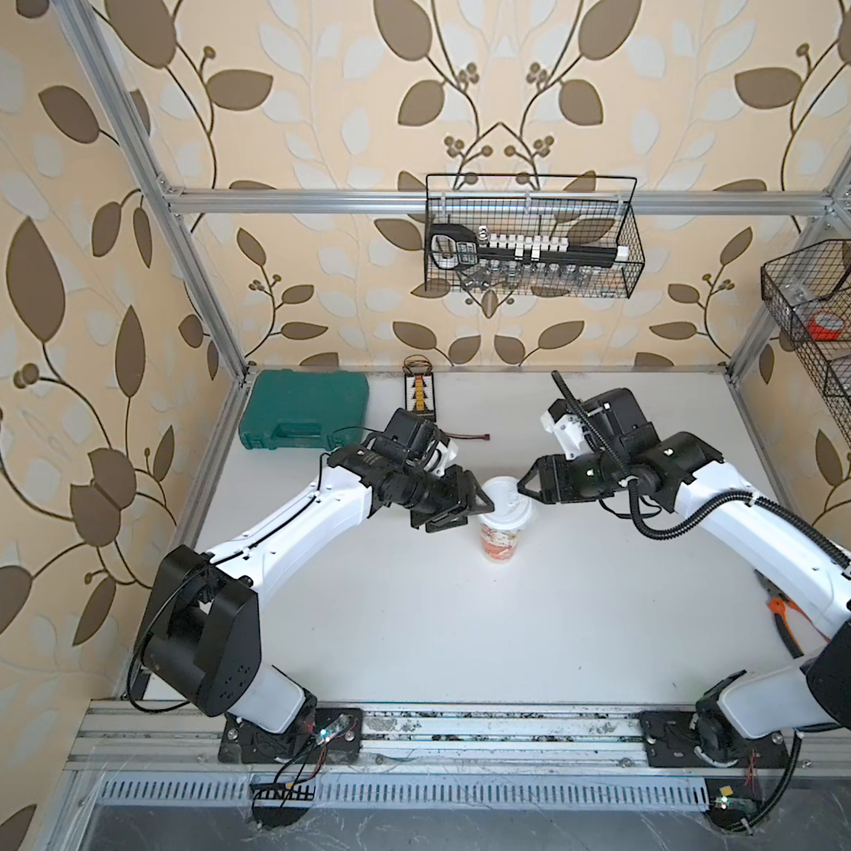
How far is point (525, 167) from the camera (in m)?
0.910
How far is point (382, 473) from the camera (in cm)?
60.4
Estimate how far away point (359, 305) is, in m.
1.141
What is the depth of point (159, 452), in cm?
96.7
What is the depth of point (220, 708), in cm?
45.4
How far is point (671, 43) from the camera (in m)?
0.771
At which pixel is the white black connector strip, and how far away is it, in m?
(506, 244), 0.831 m
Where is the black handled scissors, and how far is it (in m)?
(459, 233), 0.818 m
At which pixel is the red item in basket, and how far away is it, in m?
(820, 332), 0.834 m
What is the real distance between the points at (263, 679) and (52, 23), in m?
0.913
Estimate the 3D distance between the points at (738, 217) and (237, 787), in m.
1.249
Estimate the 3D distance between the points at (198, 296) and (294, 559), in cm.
79.5
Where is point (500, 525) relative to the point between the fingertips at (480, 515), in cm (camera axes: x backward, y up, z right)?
1.3, -1.3, 3.0
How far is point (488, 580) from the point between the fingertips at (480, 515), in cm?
17.1
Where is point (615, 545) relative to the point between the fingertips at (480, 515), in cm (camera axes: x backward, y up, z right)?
-12.8, -7.7, 24.9
